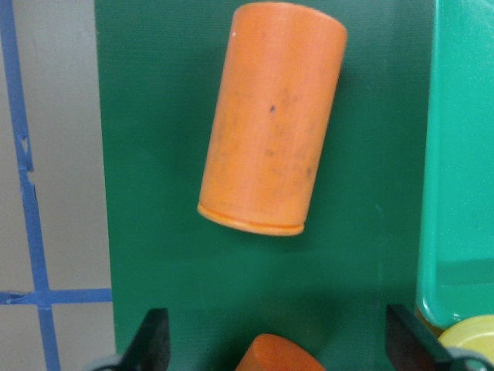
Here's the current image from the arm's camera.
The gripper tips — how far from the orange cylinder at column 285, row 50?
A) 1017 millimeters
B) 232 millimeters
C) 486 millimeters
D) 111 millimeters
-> D
